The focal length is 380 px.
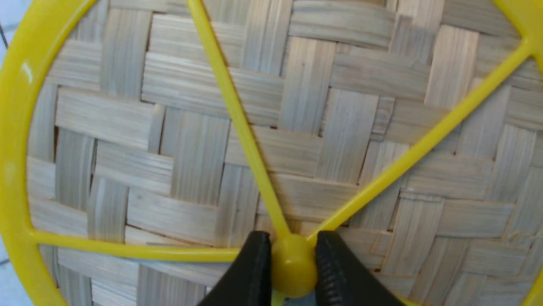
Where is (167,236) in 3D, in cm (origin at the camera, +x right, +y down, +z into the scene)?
(-3.5, 2.4, 12.2)

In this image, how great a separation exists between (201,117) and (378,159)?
0.054 meters

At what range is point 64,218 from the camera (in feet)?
0.414

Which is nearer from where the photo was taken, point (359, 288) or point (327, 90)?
point (359, 288)

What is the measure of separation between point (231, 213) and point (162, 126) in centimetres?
3.4

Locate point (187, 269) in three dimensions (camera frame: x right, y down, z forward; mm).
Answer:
(-29, 34, 121)

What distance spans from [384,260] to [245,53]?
74mm

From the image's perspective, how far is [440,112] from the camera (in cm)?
11.3

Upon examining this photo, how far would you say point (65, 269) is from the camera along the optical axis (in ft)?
0.427

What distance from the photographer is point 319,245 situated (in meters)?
0.106

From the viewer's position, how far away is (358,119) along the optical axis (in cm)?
11.2

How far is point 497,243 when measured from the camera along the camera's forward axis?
0.388 feet

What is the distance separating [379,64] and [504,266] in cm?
7.3

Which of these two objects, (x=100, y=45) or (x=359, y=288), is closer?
(x=359, y=288)

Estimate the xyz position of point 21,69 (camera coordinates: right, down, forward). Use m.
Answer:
(-0.078, -0.027, 0.117)

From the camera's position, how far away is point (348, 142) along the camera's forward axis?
113 mm

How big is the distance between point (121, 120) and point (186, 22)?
0.117 feet

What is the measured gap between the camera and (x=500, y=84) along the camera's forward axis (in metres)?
0.114

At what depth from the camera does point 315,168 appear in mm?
114

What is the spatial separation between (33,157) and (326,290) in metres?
0.100

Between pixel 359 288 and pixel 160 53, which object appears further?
pixel 160 53
